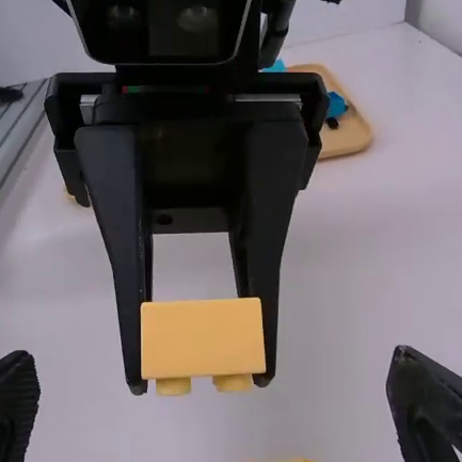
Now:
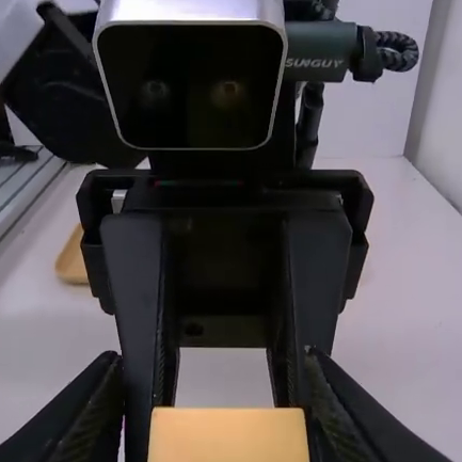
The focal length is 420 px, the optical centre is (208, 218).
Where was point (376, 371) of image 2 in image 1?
[404, 223]
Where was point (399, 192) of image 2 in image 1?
[403, 57]
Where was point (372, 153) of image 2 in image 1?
[369, 25]
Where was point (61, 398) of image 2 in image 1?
on the gripper
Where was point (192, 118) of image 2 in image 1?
moved
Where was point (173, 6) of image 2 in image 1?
out of view
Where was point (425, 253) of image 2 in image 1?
[439, 109]
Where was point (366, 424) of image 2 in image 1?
on the gripper
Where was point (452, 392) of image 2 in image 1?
out of view
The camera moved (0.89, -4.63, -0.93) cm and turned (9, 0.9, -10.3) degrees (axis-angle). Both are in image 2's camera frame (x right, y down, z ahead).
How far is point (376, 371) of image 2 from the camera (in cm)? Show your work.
Match in image 1: (404, 223)
Lens distortion: small
With the camera's turn undone = (404, 223) rotated by (-9, -0.9, 10.3) degrees = (390, 324)
Parallax in y = 324 - 371 = -47 px
Pixels from centre = 324 - 218 = 106 px
Depth = (focal length * move down - pixels from centre * move ahead) / parallax = (420 * (-4.63) - 106 * (-0.93)) / (-47) = (-1944.6 - (-98.58)) / (-47) = -1846.02 / (-47) = 39.3 cm
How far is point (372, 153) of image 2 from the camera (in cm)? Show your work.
Match in image 1: (369, 25)
Lens distortion: small
With the camera's turn undone = (369, 25) rotated by (-9, -0.9, 10.3) degrees = (378, 129)
Parallax in y = 129 - 153 = -24 px
Pixels from centre = 129 - 218 = -89 px
Depth = (focal length * move down - pixels from centre * move ahead) / parallax = (420 * (-4.63) - (-89) * (-0.93)) / (-24) = (-1944.6 - 82.77) / (-24) = -2027.37 / (-24) = 84.5 cm
